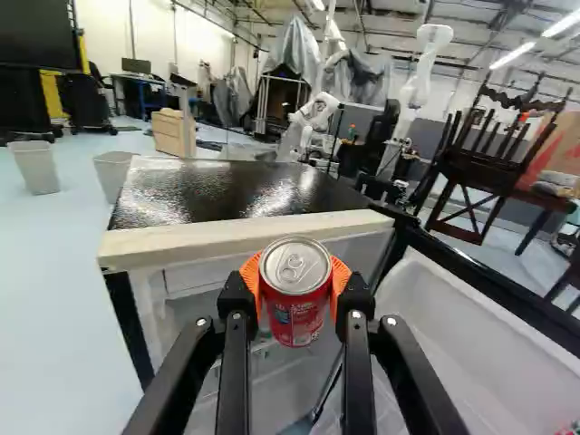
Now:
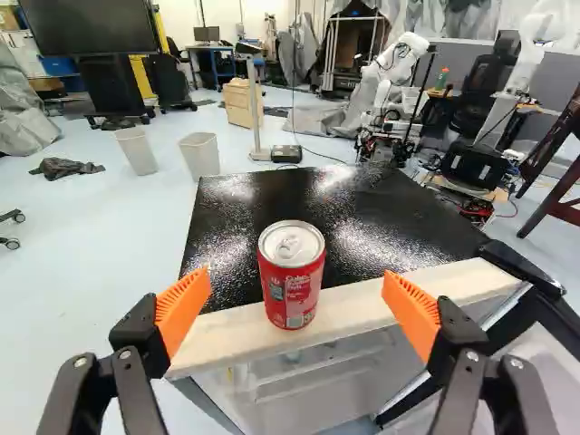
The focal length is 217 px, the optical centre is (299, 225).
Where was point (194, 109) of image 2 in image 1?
[113, 133]
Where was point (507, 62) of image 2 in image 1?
[393, 122]
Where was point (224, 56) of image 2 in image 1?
[154, 89]
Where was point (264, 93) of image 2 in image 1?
[197, 128]
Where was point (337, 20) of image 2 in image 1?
[268, 77]
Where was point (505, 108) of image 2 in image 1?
[393, 151]
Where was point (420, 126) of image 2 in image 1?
[337, 164]
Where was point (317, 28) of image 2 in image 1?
[250, 82]
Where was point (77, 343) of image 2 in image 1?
out of view
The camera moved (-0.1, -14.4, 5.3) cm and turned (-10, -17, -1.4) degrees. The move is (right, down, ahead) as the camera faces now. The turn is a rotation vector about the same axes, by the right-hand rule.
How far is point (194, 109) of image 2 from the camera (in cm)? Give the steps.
Same point in image 1: (113, 133)
Lens distortion: small
Corrected for the turn = (113, 133) rotated by (10, 17, 1.4) degrees = (196, 103)
Shift in y = 103 - 109 = -6 px, too small to triangulate
Depth: about 424.8 cm
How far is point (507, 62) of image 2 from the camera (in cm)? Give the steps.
Same point in image 1: (393, 122)
Lens distortion: too large to triangulate
Depth: about 160.2 cm
